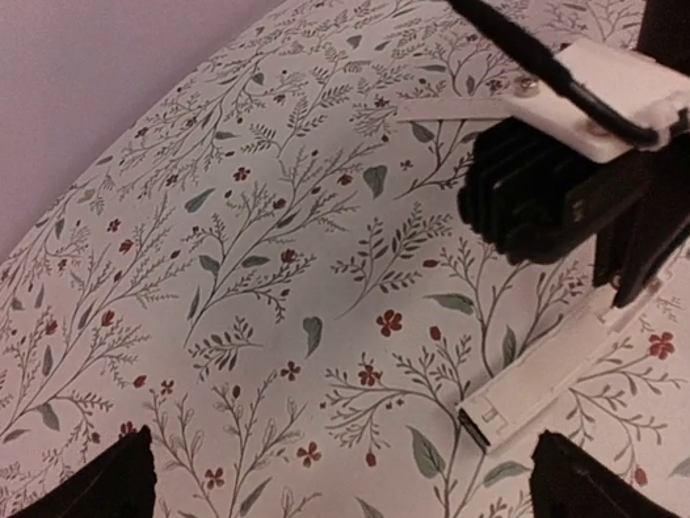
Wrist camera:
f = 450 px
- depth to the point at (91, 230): 41 cm
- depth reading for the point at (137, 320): 33 cm
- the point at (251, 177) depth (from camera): 38 cm
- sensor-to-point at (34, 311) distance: 37 cm
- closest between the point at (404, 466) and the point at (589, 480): The point at (589, 480)
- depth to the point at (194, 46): 54 cm
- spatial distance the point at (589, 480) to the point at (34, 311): 46 cm
